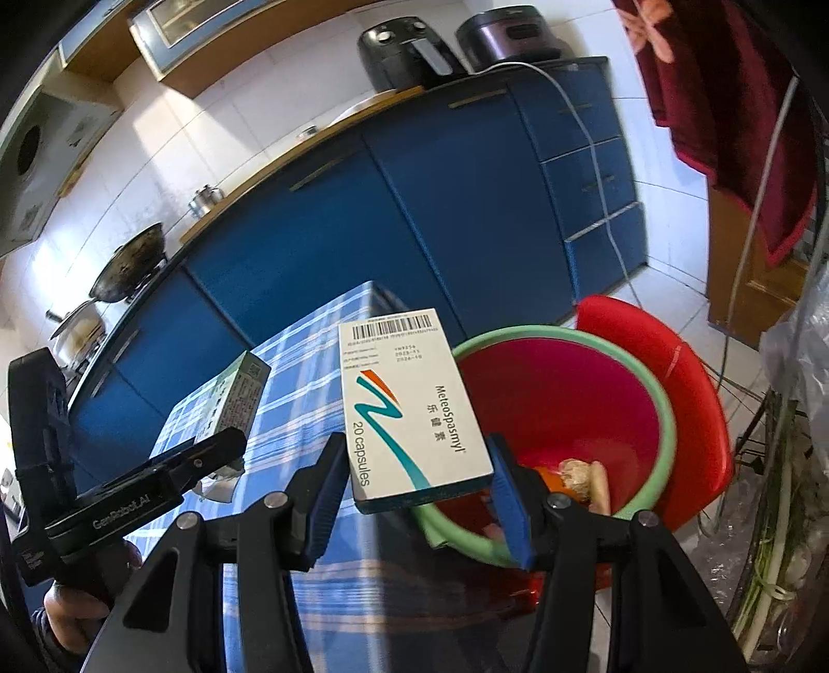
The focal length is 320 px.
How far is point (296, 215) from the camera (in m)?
0.575
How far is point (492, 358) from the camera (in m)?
0.351
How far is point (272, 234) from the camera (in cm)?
57.8
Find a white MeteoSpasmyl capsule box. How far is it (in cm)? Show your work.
Pixel: (409, 409)
Endpoints: (345, 420), (468, 398)
Size in pixels = √((468 − 345)² + (420 − 398)²) = 125 px
Physical size ≈ 4.8 cm
Distance from the camera = focal length × physical size ÷ size in pixels = 320 × 4.8 ÷ 125 = 12.3 cm
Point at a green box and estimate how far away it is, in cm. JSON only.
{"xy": [233, 399], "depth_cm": 18.2}
